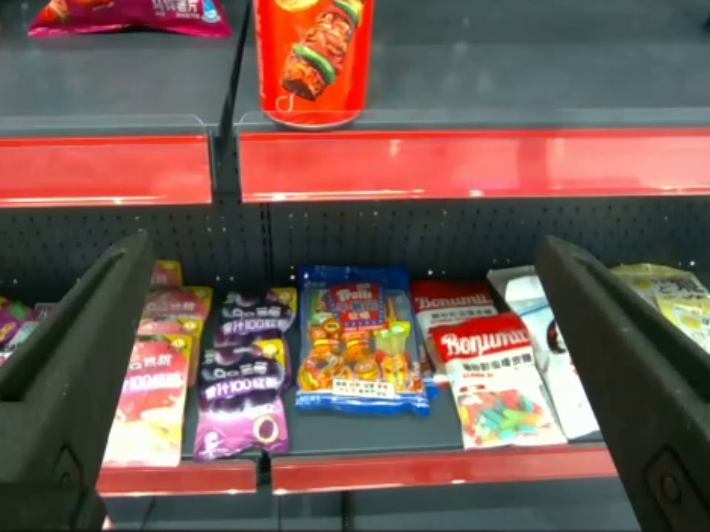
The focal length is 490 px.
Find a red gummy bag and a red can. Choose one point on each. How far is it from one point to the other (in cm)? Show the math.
Red gummy bag: at (158, 14), depth ≈ 40.0 cm
Red can: at (314, 25), depth ≈ 25.0 cm
Difference in the image plane ≈ 15.5 cm
Depth difference = 40.0 - 25.0 = 15.0 cm
Straight-line distance = √(difference in the image plane² + depth difference²) = √(15.5² + 15.0²) = 21.6 cm
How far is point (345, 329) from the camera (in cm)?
65.7
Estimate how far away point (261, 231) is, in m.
0.70
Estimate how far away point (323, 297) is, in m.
0.69
